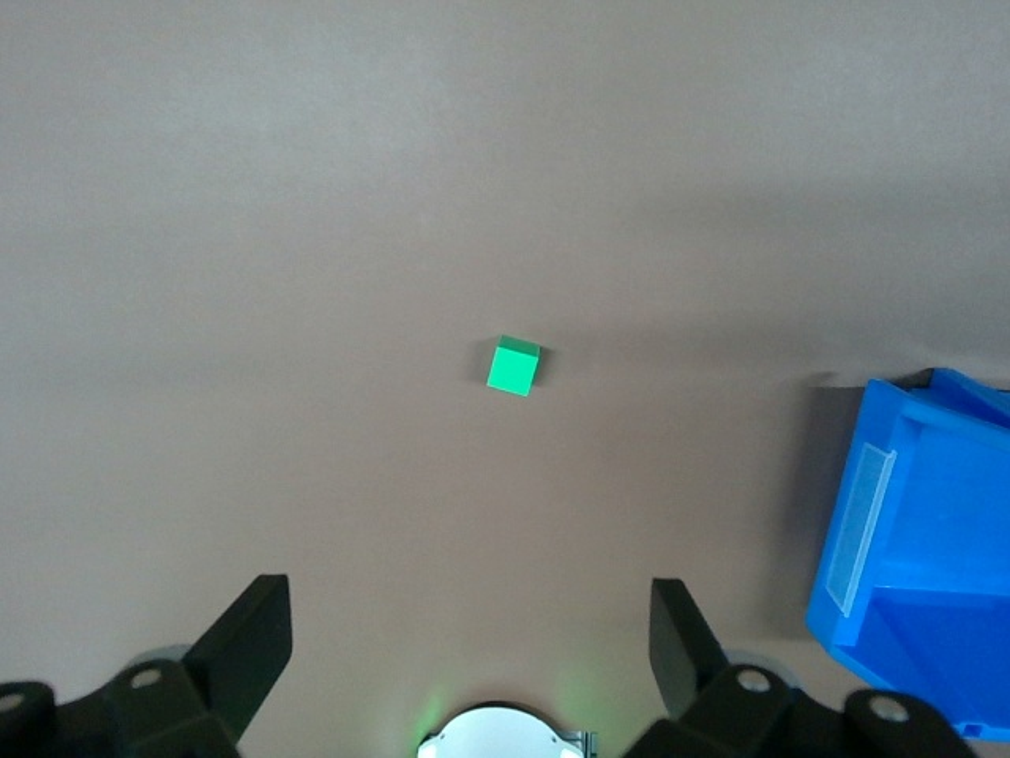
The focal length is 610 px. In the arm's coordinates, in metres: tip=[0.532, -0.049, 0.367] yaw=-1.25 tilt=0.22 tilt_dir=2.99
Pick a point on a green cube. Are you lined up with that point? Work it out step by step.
Green cube: pixel (513, 367)
Spot straight below the gripper: (541, 335)
Gap right in the picture ≈ -0.021 m
Gap up in the picture ≈ -0.018 m
Picture right, in the arm's axes = (cos(yaw), sin(yaw)) = (cos(-1.25), sin(-1.25)) = (0.315, -0.949)
Picture up, in the arm's axes = (-sin(yaw), cos(yaw)) = (0.949, 0.315)
Move = gap right · picture right + gap up · picture up = -0.021 · (0.315, -0.949) + (-0.018) · (0.949, 0.315) = (-0.024, 0.014) m
Goal = tip + move = (0.532, -0.049) + (-0.024, 0.014) = (0.508, -0.035) m
Length of the move = √((-0.024)² + 0.014²) = 0.028 m
Lined up (within 0.02 m)? 0.028 ≥ 0.02, so no
